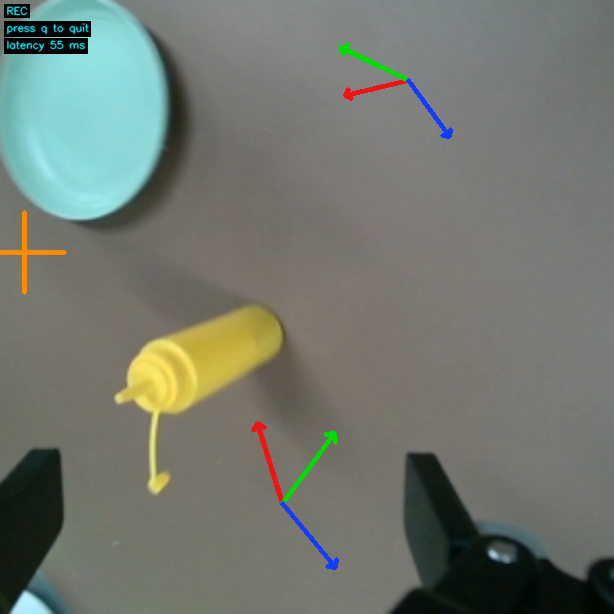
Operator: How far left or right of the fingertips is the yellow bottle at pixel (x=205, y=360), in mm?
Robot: Left: 33 mm.
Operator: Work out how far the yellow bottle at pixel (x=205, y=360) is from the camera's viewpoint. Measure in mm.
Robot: 383 mm.
